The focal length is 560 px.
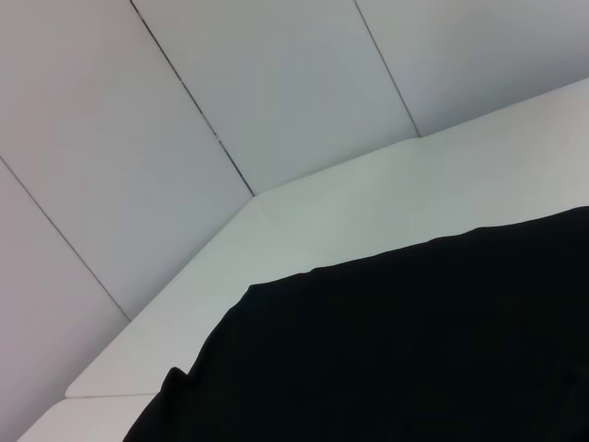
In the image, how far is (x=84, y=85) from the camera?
0.977 meters

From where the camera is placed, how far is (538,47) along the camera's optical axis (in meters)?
0.821

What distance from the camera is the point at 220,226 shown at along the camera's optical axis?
114.9 centimetres

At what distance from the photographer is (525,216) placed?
56.8cm

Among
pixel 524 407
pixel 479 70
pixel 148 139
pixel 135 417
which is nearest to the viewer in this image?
pixel 524 407

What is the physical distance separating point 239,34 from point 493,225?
627 mm

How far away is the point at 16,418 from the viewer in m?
0.831

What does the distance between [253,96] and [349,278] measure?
21.49 inches

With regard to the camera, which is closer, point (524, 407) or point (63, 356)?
point (524, 407)

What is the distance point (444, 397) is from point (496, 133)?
0.501 m

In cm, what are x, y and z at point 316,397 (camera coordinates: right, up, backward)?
(1.4, -15.3, -48.9)

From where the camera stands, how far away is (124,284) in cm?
98.5

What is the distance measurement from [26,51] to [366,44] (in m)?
0.554

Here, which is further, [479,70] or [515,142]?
[479,70]

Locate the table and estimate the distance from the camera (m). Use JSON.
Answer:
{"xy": [368, 202], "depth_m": 0.837}

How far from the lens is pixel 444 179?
0.761 m

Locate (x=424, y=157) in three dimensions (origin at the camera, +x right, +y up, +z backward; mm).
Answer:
(195, 101, -875)

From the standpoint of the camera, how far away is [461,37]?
2.804 ft
